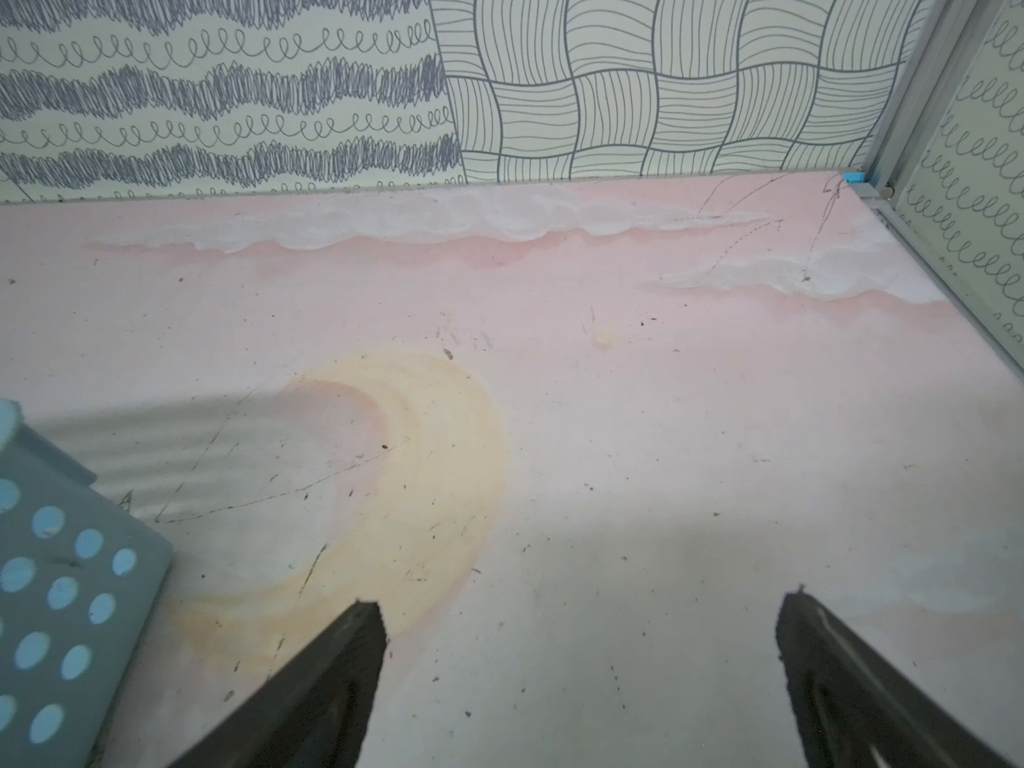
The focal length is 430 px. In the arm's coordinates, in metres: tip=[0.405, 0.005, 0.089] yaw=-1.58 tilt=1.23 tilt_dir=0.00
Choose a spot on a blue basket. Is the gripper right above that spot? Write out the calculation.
Blue basket: at (68, 564)
Spot straight below the gripper: (580, 692)
Gap right in the picture ~ -0.159 m
Gap up in the picture ~ 0.023 m
Picture right, in the arm's axes = (cos(yaw), sin(yaw)) = (cos(-1.58), sin(-1.58)) = (-0.009, -1.000)
Picture up, in the arm's axes = (-sin(yaw), cos(yaw)) = (1.000, -0.009)
Move = gap right * picture right + gap up * picture up = -0.159 * (-0.009, -1.000) + 0.023 * (1.000, -0.009) = (0.024, 0.159) m
Target = tip + move = (0.405, 0.005) + (0.024, 0.159) = (0.429, 0.164) m
Distance to move = sqrt(0.024**2 + 0.159**2) = 0.161 m
Lined up (within 0.02 m)? 0.161 >= 0.02, so no
